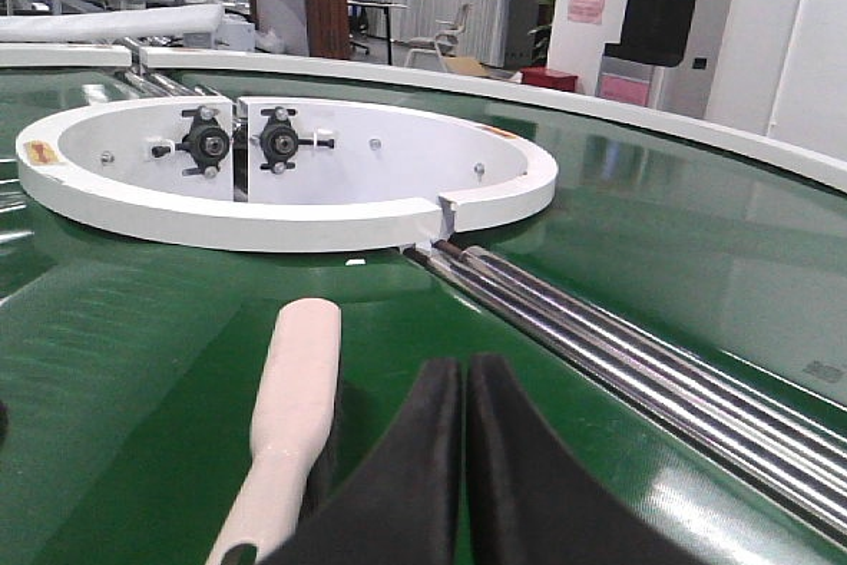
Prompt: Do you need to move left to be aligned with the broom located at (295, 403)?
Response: Yes.

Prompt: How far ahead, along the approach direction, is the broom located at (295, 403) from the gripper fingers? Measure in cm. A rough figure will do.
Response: ~18 centimeters.

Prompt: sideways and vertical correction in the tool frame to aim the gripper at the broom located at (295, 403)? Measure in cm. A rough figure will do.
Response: 8 centimeters left / 12 centimeters down.

